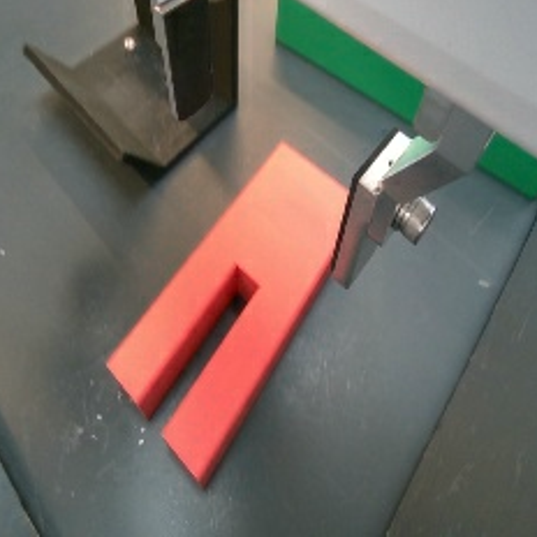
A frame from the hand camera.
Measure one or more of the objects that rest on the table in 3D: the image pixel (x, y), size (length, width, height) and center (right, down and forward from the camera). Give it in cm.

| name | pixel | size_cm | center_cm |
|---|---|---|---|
| red U-shaped block | [274, 246] | [14.8, 6.4, 2.4] | [-1.1, 0.6, 21.0] |

